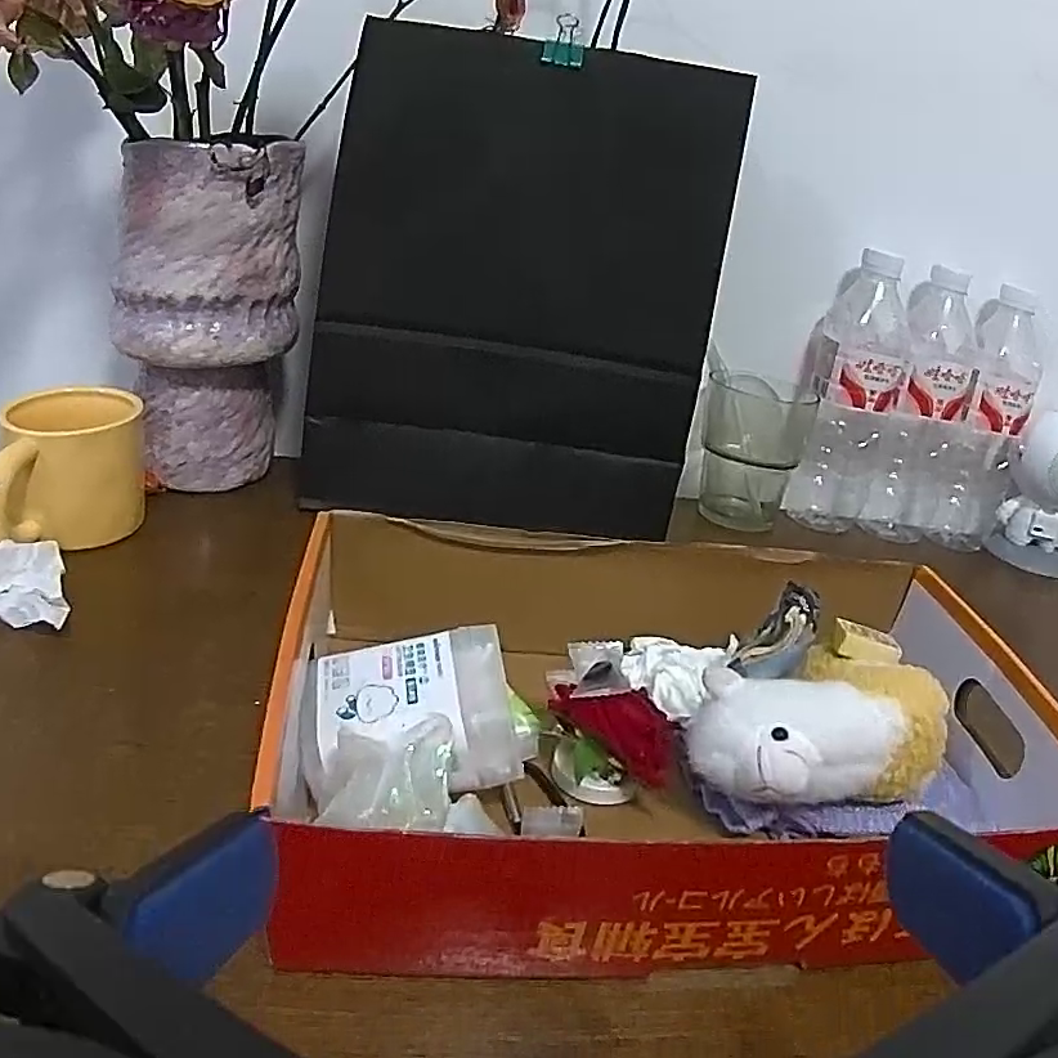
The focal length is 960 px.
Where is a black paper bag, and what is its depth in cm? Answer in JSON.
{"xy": [519, 290], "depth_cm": 60.2}
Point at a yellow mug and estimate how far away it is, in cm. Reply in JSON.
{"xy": [68, 466], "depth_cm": 51.4}
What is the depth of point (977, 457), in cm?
75.2
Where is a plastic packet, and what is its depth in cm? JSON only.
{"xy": [416, 708], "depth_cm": 35.7}
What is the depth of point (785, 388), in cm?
76.3
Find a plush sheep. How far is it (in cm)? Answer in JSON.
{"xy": [815, 740], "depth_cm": 36.4}
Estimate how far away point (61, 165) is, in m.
0.641
